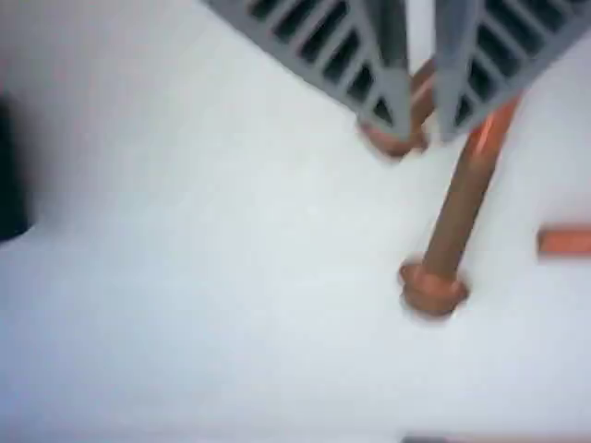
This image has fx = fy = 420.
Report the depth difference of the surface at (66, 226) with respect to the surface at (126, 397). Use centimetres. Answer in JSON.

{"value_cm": 3.4}

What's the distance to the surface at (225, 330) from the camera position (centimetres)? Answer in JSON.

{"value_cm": 20.2}

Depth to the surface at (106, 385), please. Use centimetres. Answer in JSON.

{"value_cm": 18.5}

